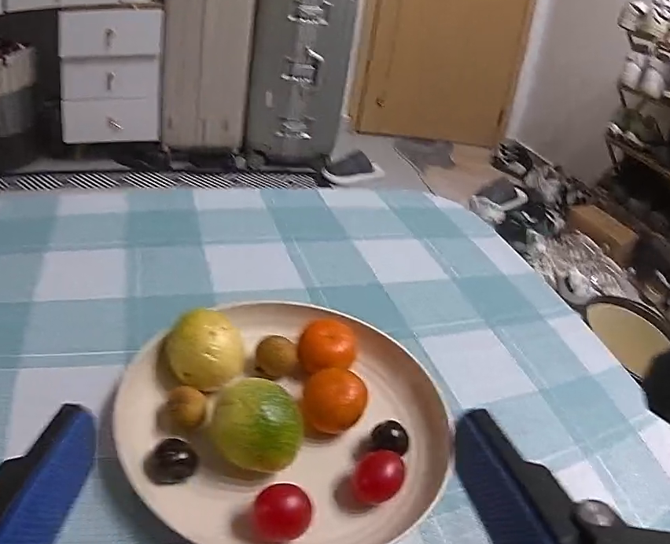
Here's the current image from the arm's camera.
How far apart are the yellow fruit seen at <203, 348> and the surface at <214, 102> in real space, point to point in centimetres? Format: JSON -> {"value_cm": 157.7}
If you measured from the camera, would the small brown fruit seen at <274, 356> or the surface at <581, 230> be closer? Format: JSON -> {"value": "small brown fruit seen at <274, 356>"}
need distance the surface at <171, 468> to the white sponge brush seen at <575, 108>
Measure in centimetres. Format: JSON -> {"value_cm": null}
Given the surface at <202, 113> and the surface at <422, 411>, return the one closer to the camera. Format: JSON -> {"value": "surface at <422, 411>"}
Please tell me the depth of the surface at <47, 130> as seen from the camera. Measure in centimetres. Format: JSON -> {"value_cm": 165.2}
